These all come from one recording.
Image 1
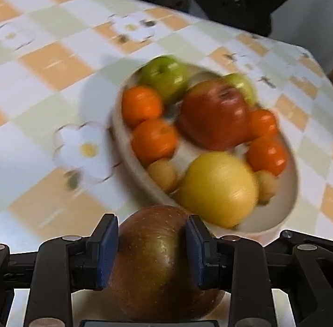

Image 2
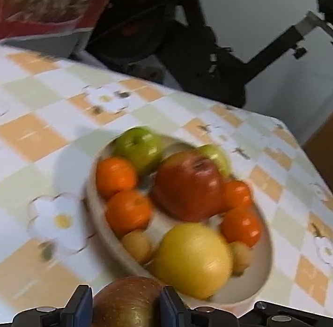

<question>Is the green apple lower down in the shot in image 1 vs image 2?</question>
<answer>no</answer>
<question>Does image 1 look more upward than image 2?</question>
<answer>no</answer>
